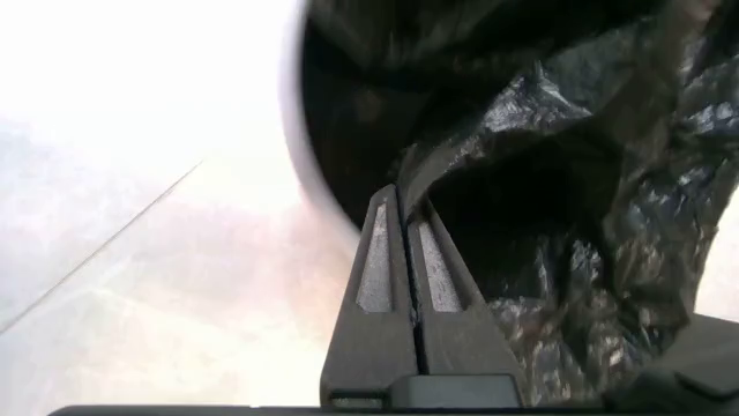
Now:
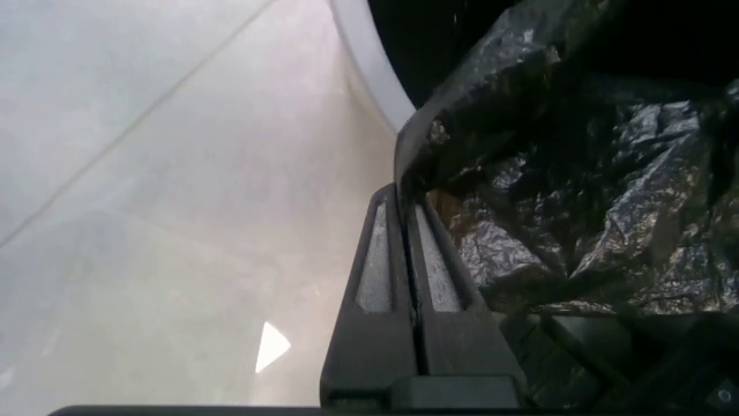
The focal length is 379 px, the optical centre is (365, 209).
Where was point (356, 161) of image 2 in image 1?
[332, 244]
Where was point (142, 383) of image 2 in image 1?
out of view
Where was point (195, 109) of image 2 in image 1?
[190, 203]
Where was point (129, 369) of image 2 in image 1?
out of view
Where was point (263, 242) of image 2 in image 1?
[247, 321]
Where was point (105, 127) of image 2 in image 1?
[109, 221]
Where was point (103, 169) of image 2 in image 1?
[103, 258]
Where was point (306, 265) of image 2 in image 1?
[287, 342]
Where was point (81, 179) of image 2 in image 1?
[82, 268]
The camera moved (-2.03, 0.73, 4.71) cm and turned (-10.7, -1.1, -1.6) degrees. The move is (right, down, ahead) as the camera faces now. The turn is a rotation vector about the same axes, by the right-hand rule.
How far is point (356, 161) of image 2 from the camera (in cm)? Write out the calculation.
In image 1: (332, 244)
Lens distortion: small
Without the rotation = (332, 244) rotated by (10.7, 1.1, 1.6) degrees = (339, 172)
Disparity in x = 339 - 356 = -17 px
Pixels from centre = 339 - 365 = -26 px
Depth = (focal length * move right - pixels from centre * move ahead) / disparity = (379 * (-2.03) - (-26) * 4.71) / (-17) = (-769.37 - (-122.46)) / (-17) = -646.91 / (-17) = 38.1 cm
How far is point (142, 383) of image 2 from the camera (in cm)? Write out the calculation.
In image 1: out of view, so can't triangulate
Depth by eye: about 40.0 cm
